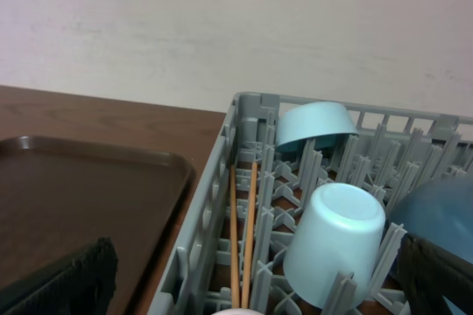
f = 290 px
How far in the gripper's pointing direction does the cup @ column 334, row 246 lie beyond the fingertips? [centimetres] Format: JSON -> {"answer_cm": 8.8}
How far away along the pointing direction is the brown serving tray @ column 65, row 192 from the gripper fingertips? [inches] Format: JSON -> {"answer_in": 9.1}
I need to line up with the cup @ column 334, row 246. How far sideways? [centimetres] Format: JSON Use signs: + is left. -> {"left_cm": -6.0}
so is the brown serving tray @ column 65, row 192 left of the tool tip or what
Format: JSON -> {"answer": true}
